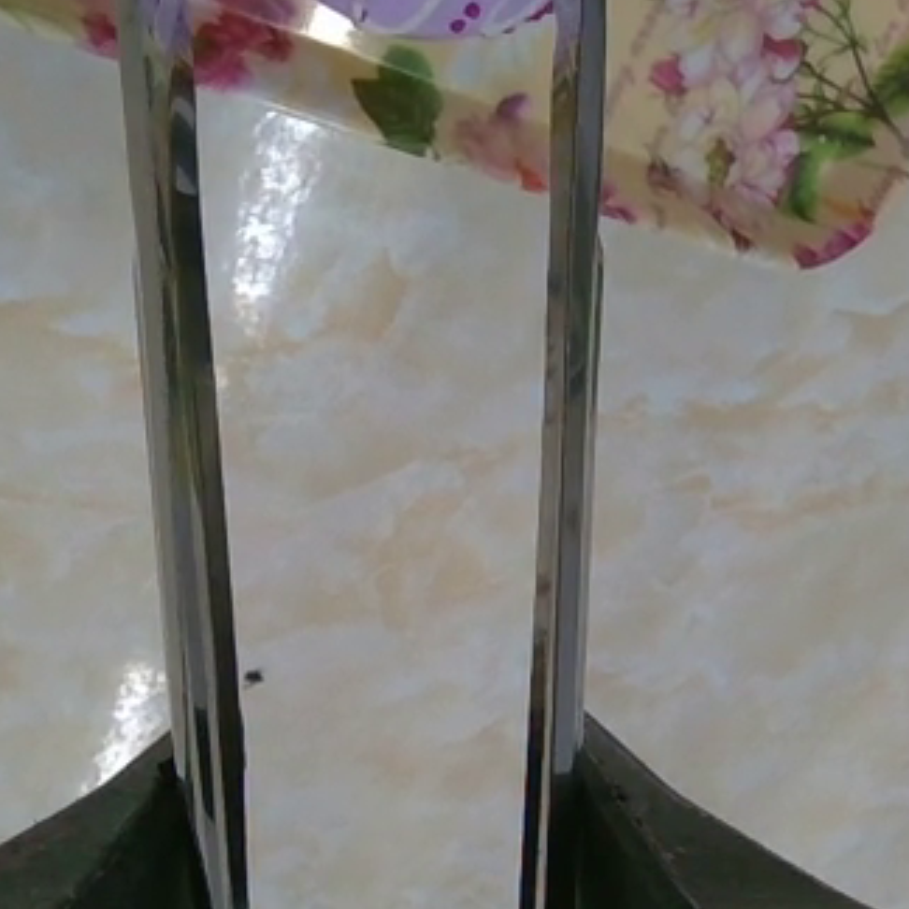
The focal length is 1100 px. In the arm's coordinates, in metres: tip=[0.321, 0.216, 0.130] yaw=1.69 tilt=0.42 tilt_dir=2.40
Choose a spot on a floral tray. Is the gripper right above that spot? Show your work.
Floral tray: pixel (795, 26)
Going straight down, the gripper lands at: (227, 378)
Error right in the image: about 0.124 m
Error up in the image: about 0.066 m
Image right, in the arm's axes = (cos(yaw), sin(yaw)) = (cos(1.69), sin(1.69)) = (-0.119, 0.993)
Image up, in the arm's axes = (-sin(yaw), cos(yaw)) = (-0.993, -0.119)
Move = error right * image right + error up * image up = 0.124 * (-0.119, 0.993) + 0.066 * (-0.993, -0.119) = (-0.080, 0.115) m
Goal = tip + move = (0.321, 0.216) + (-0.080, 0.115) = (0.241, 0.331) m
Distance to move = sqrt((-0.080)^2 + 0.115^2) = 0.140 m
Lined up (within 0.02 m)? 0.140 >= 0.02, so no
